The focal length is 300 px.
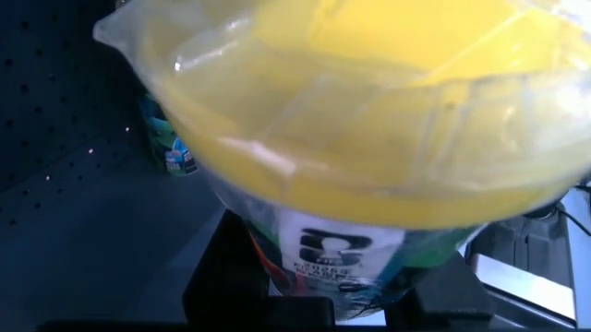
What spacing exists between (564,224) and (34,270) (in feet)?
2.38

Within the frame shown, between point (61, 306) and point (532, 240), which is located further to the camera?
point (532, 240)

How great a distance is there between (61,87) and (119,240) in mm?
167

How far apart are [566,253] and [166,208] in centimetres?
58.5

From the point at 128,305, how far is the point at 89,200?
0.14m

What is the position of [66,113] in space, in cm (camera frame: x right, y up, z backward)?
(-24.1, 5.9, -31.6)

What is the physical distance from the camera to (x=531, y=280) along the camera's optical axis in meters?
0.42

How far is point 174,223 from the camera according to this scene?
0.35 m

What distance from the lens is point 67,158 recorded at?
33.4 cm

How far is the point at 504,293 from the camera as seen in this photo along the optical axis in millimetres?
405

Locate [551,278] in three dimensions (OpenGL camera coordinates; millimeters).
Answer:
(367, -156, -427)

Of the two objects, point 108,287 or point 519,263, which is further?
point 519,263

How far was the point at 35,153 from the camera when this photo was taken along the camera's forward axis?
30.4 centimetres

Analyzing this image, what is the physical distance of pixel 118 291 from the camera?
0.946 feet

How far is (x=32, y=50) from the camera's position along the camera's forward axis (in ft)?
0.87

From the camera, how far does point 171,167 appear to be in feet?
1.28

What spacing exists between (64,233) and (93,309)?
0.310ft

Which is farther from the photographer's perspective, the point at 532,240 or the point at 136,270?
the point at 532,240

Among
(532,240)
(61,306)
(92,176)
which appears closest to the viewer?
(61,306)

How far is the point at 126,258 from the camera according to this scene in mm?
311

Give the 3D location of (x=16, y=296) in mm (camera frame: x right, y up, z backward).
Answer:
(-252, -115, -271)

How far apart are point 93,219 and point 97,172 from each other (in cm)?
6.4

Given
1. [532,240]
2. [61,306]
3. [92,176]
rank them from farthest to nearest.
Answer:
[532,240] → [92,176] → [61,306]
